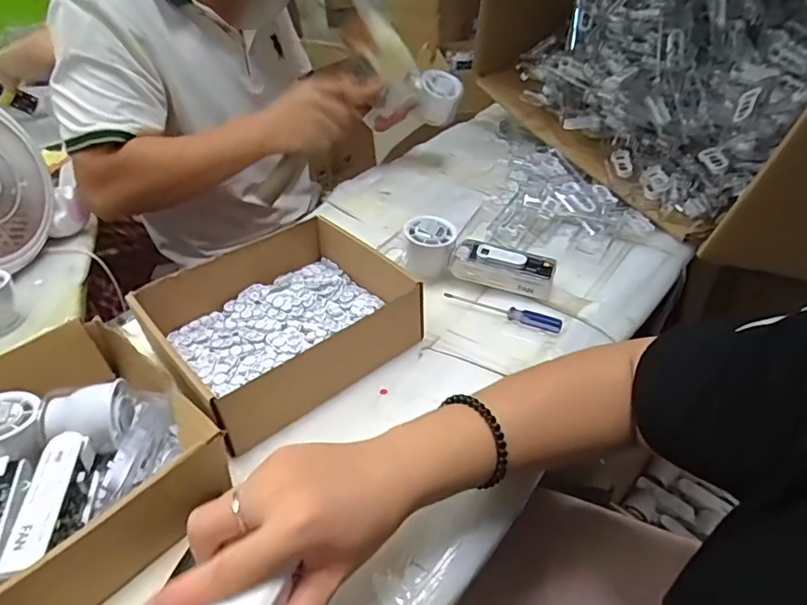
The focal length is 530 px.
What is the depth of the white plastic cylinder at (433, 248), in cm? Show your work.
Edges: (430, 215), (430, 280)
Physical size across the line of sight ≈ 7.1 cm
Size in pixels = 280 - 215 = 65 px
Distance from the camera = focal length · physical size / size in pixels = 530 · 7.1 / 65 = 57.9 cm
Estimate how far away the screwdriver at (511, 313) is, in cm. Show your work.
Edges: (444, 292), (562, 328)
Physical size across the line of sight ≈ 12.7 cm
Size in pixels = √((562 - 444)² + (328 - 292)²) = 123 px
Distance from the camera = focal length · physical size / size in pixels = 530 · 12.7 / 123 = 54.7 cm
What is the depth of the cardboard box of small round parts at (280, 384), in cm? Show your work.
Edges: (178, 387), (384, 255)
Physical size across the line of sight ≈ 23.1 cm
Size in pixels = √((384 - 178)² + (387 - 255)²) = 245 px
Distance from the camera = focal length · physical size / size in pixels = 530 · 23.1 / 245 = 50.0 cm
